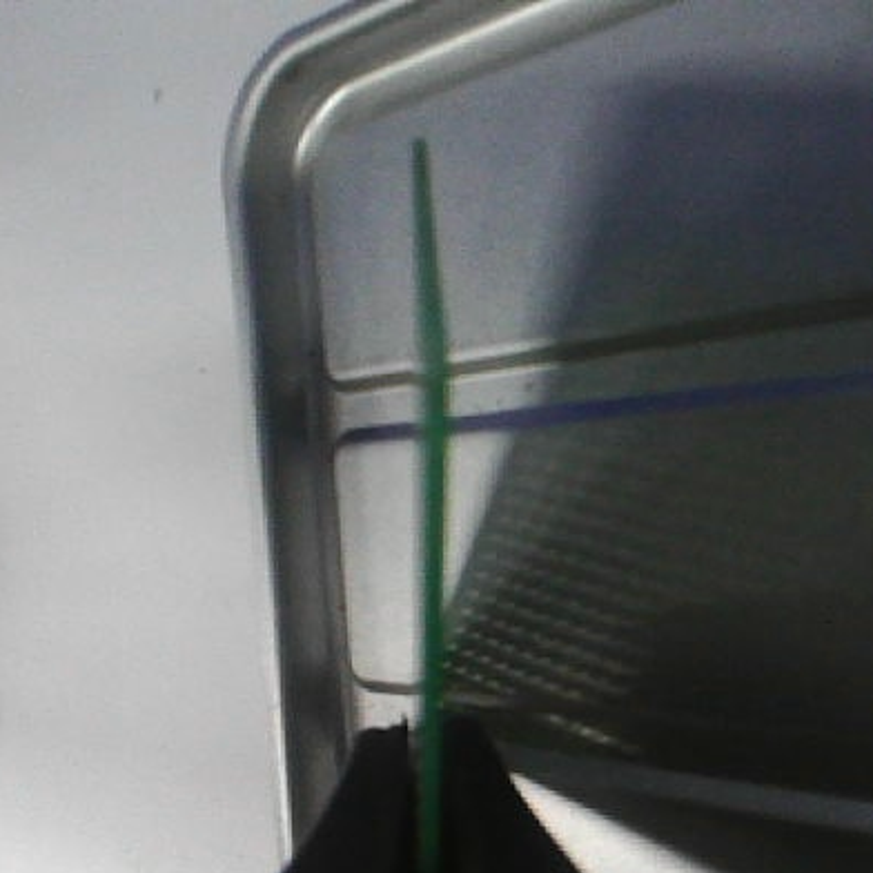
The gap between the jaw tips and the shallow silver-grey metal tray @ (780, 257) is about 0.068 m.
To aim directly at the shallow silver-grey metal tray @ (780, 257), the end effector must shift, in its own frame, up.
